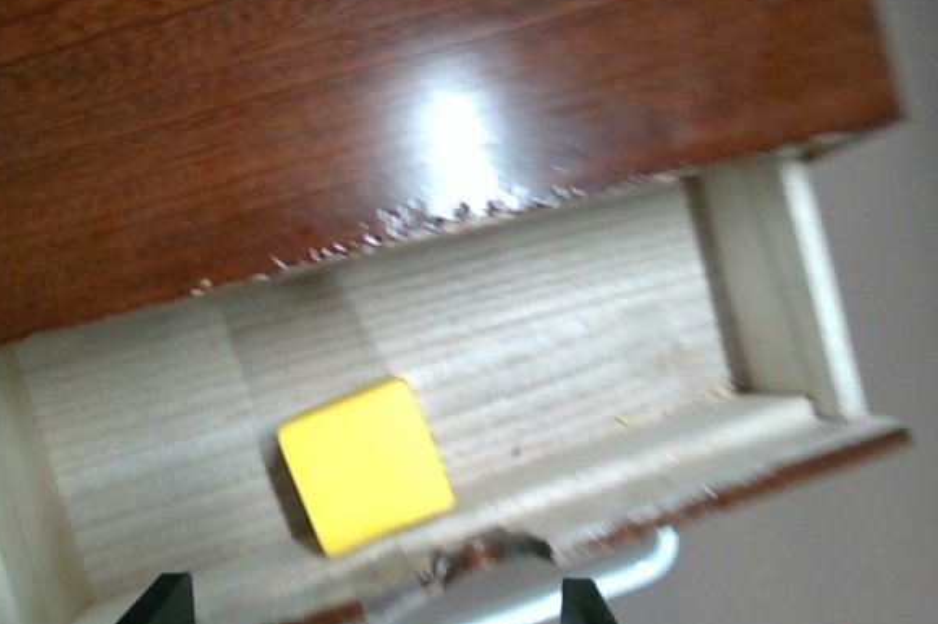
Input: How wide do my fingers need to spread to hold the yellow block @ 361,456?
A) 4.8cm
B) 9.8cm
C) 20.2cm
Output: A) 4.8cm
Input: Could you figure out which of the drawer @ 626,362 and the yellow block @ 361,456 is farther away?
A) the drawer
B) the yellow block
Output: A) the drawer
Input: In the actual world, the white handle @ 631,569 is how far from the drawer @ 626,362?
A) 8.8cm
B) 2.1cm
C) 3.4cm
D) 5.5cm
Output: A) 8.8cm
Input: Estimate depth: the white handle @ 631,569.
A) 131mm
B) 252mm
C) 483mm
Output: B) 252mm
